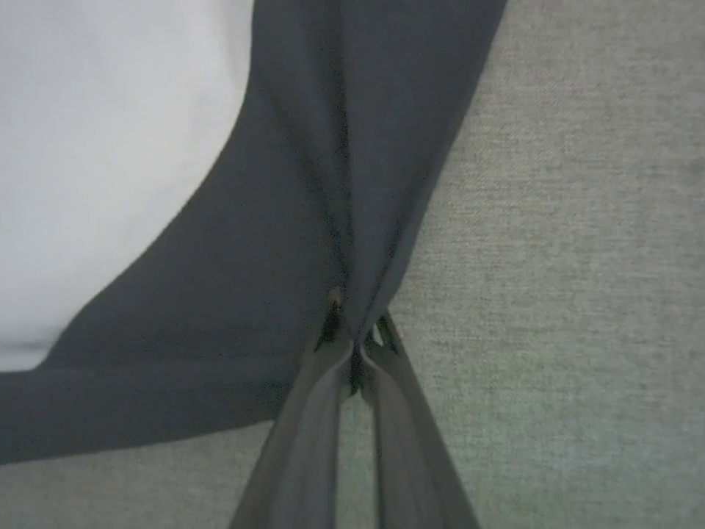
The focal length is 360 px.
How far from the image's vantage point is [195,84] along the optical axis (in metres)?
0.11

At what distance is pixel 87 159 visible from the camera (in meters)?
0.11

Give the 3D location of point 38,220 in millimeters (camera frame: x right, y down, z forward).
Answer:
(-98, -14, 107)

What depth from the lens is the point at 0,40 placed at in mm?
113

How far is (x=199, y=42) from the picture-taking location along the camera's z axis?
0.11 m

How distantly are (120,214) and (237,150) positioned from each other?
0.04m

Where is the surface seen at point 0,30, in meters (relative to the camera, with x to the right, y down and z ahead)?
(-0.122, -0.081, 0.114)

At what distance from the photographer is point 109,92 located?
0.11 meters

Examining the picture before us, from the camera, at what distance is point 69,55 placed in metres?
0.11

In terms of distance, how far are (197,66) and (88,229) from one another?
2.39 inches

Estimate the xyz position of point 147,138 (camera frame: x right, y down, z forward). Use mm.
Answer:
(-64, -39, 109)

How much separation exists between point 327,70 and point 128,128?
0.06 metres

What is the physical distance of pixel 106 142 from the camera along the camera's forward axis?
0.358 ft

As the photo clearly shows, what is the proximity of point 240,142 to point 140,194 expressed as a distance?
35mm

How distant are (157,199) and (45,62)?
6.4 cm

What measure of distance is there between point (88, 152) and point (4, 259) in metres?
0.04

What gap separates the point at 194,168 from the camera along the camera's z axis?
107mm

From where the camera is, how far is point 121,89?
11.0 cm
